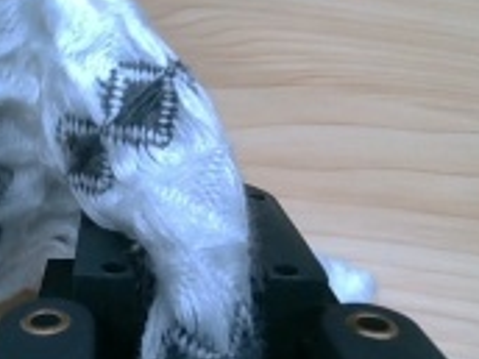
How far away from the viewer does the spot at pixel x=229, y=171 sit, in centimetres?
Estimated at 8.2 centimetres.

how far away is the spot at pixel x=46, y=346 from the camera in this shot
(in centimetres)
The spot at pixel x=46, y=346 sits about 6.4 centimetres away.

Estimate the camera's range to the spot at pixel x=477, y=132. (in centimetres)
It's about 18.9 centimetres away.

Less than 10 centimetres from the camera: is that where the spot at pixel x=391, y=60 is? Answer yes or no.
No.

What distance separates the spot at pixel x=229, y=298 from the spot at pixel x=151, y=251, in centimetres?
Approximately 1.2 centimetres.

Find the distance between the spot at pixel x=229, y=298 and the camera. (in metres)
Close to 0.076 metres.

